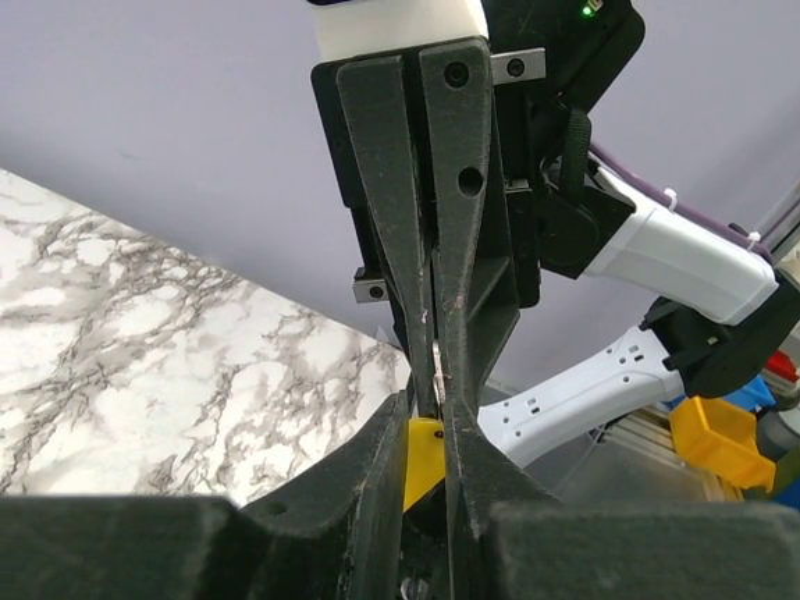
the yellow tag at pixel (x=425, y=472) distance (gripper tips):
23 mm
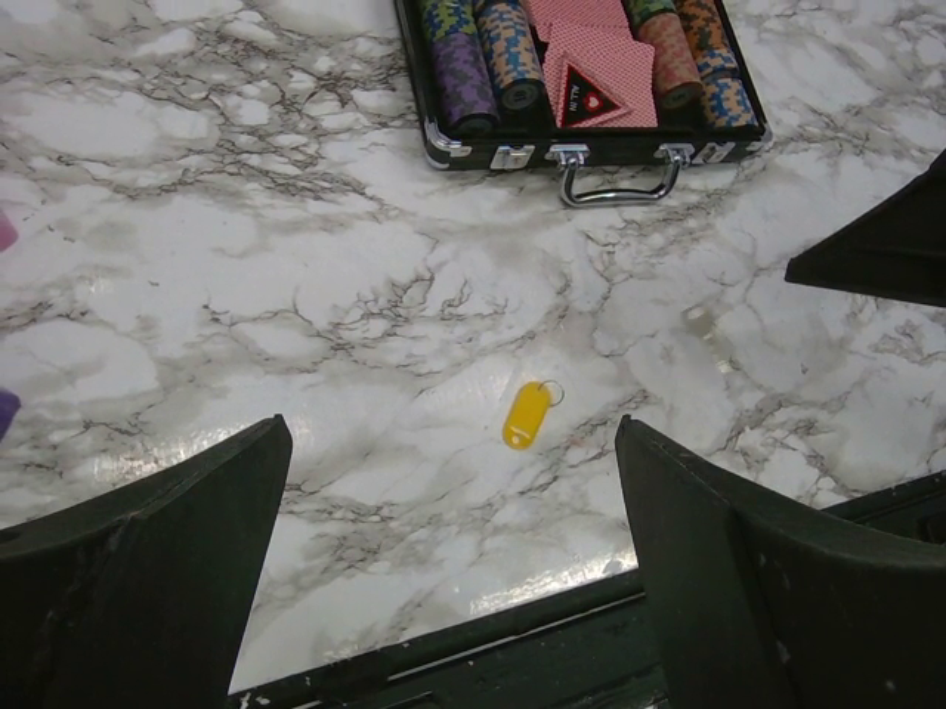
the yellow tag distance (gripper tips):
253 mm
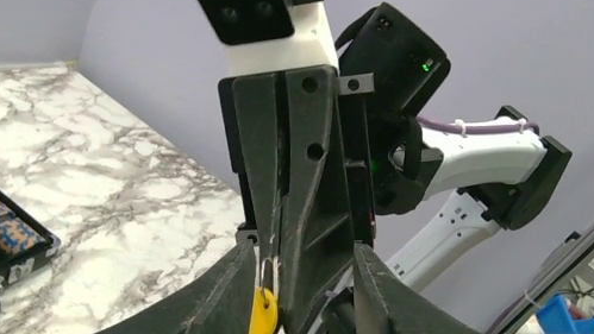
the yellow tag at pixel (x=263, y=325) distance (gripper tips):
44 mm
